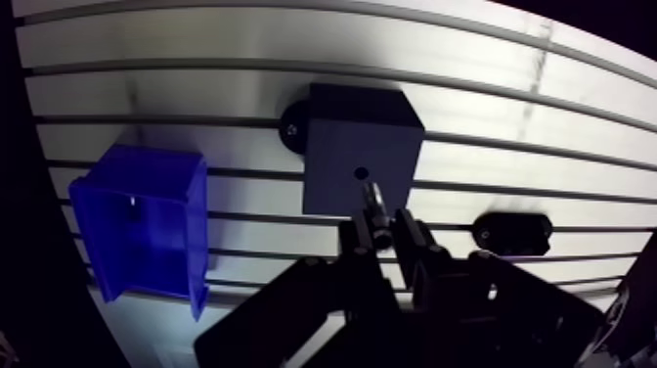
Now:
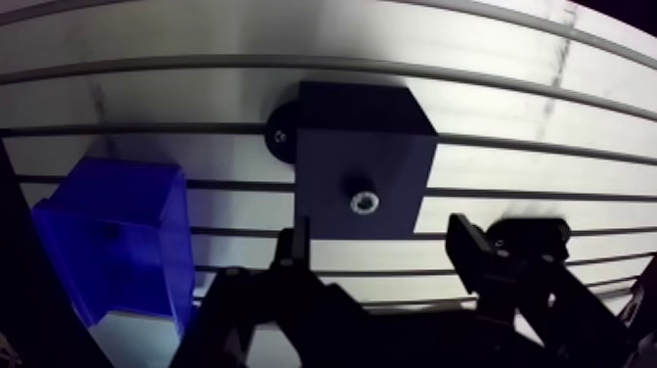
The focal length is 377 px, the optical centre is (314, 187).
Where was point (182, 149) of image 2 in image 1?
[204, 139]
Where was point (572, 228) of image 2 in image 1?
[554, 224]
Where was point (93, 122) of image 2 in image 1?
[126, 113]
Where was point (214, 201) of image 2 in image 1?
[231, 187]
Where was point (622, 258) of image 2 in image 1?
[605, 257]
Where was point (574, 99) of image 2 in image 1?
[552, 104]
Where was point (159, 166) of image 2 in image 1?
[184, 154]
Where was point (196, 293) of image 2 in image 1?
[208, 275]
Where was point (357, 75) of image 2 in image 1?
[359, 80]
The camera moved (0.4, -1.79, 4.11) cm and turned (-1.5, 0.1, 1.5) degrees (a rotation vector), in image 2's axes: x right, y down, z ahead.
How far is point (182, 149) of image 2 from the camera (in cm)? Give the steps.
Same point in image 1: (204, 139)
Lens distortion: too large to triangulate
Estimated depth ≈ 26.8 cm
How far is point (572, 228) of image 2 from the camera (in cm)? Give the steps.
Same point in image 1: (554, 224)
Lens distortion: too large to triangulate
Estimated depth ≈ 33.1 cm
